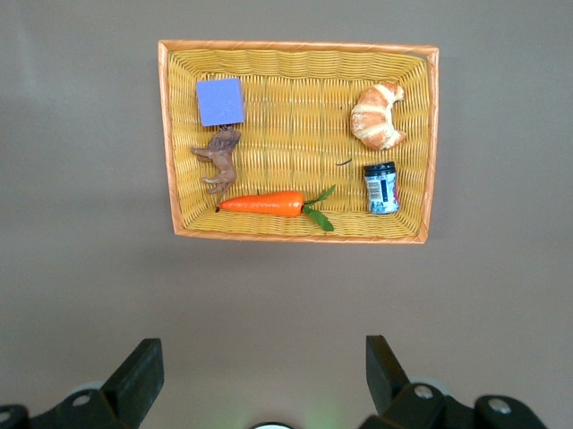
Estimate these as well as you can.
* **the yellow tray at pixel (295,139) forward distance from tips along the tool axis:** 41.5 centimeters
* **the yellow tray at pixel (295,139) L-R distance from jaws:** 2.6 centimeters to the right
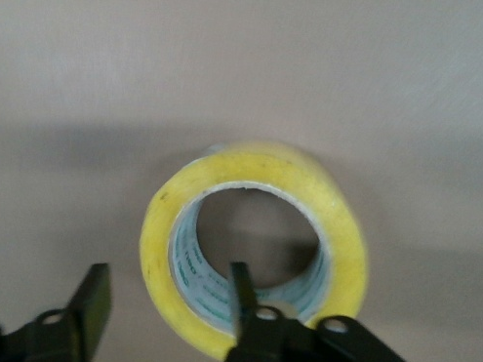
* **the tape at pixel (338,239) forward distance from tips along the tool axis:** 0.6 centimeters
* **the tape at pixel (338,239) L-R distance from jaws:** 7.5 centimeters to the right
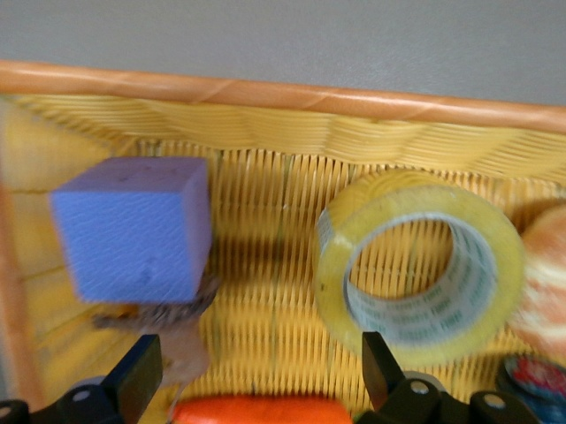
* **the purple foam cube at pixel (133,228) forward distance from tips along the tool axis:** 0.6 centimeters
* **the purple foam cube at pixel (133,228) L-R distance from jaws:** 6.2 centimeters to the left
